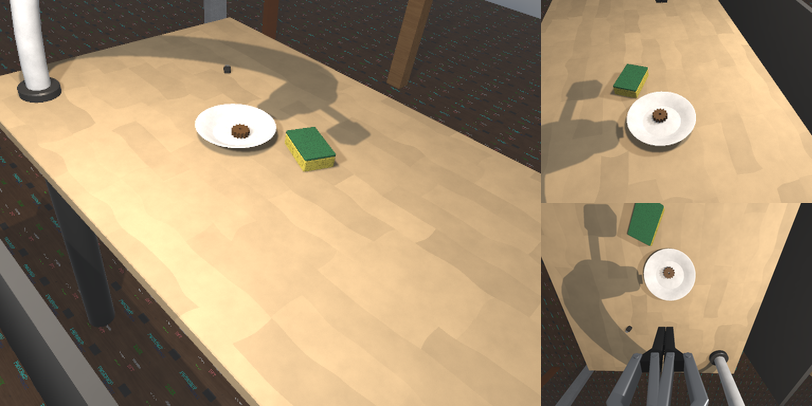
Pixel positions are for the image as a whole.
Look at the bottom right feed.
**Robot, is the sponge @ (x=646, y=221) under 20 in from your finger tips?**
Yes.

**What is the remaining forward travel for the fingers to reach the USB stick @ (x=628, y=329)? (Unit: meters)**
0.297 m.

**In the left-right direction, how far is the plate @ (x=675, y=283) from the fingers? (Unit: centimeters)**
Right: 1.6 cm.

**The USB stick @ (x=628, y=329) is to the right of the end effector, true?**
No.

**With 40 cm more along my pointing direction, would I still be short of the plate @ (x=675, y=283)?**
No.

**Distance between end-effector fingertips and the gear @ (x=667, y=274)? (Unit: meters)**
0.290 m.

